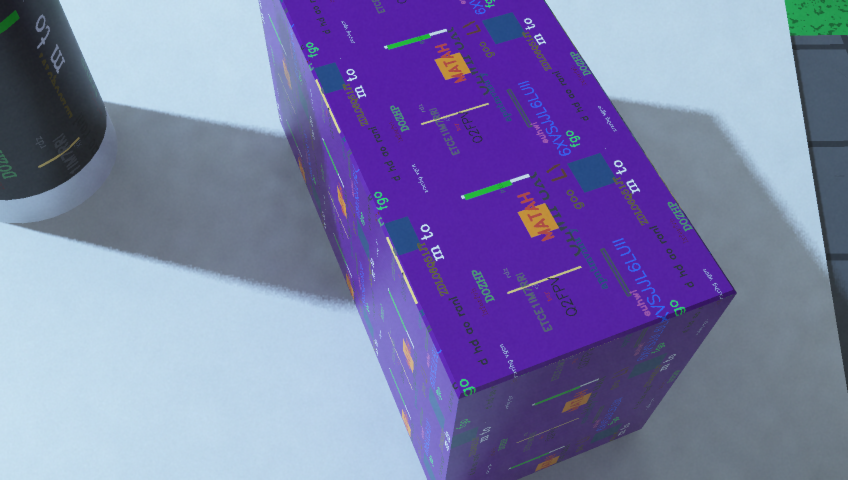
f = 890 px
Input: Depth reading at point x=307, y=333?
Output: ~11.8 inches
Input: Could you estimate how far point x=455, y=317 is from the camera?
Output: ~7.8 inches
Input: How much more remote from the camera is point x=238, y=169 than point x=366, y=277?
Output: ~2.9 inches
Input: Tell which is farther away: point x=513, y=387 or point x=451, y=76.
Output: point x=451, y=76
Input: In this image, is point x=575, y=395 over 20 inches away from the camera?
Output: nope
